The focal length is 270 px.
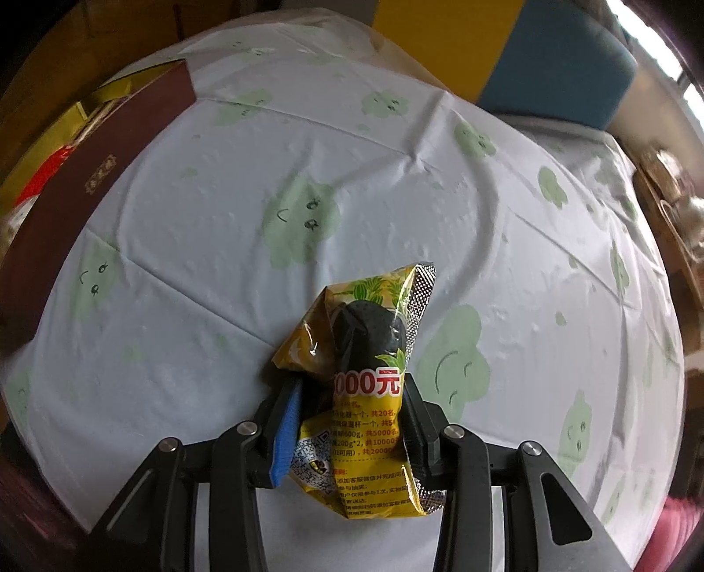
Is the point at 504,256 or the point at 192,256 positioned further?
the point at 504,256

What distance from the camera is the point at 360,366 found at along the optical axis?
9.4 centimetres

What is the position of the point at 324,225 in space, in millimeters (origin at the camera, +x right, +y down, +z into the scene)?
(-14, -46, 150)

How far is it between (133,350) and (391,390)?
0.133m

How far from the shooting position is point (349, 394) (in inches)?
3.65

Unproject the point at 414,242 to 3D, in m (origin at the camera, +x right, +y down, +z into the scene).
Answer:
(0.039, -0.038, 0.155)

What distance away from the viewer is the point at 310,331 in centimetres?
11.1

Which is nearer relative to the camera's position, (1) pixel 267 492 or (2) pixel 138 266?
(1) pixel 267 492

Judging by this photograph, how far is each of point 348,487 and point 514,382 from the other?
0.367 feet

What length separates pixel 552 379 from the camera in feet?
0.453

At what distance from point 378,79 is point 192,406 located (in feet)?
1.122

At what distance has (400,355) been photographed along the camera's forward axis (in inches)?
3.90

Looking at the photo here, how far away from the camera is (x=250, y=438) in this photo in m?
0.074

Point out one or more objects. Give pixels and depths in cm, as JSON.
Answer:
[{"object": "yellow snack packet", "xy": [368, 352], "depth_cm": 9.5}]

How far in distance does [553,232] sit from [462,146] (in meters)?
0.112

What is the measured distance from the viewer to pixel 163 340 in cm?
11.6

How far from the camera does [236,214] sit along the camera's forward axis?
0.476 feet
